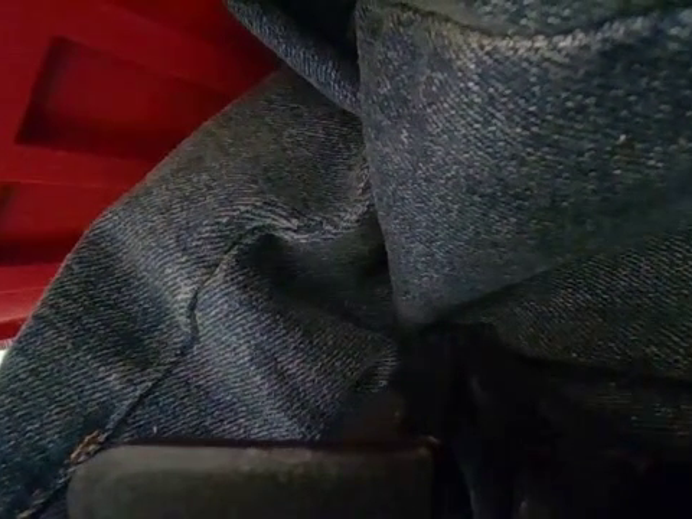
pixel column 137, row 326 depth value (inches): 5
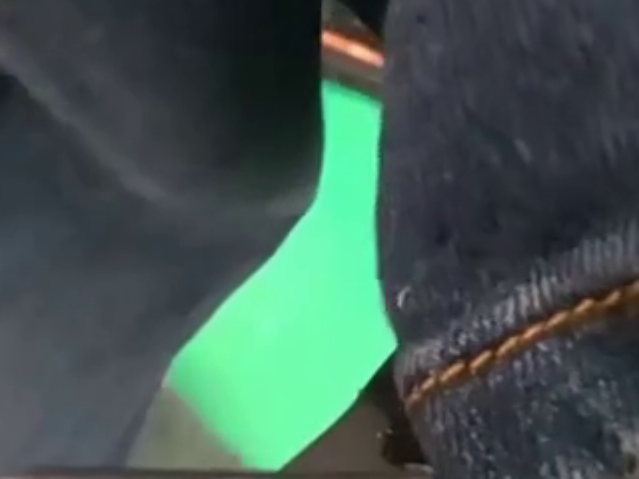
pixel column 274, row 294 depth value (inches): 14
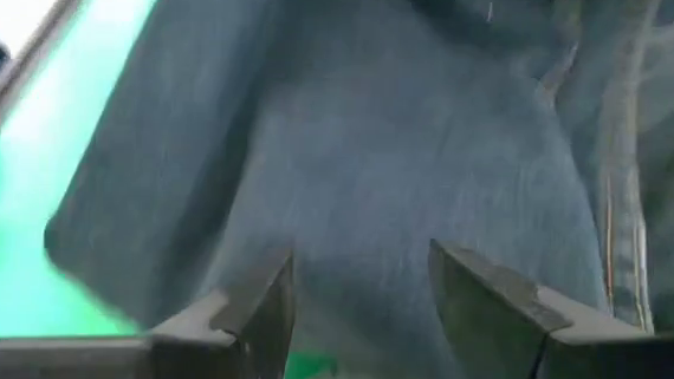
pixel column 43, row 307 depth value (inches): 8
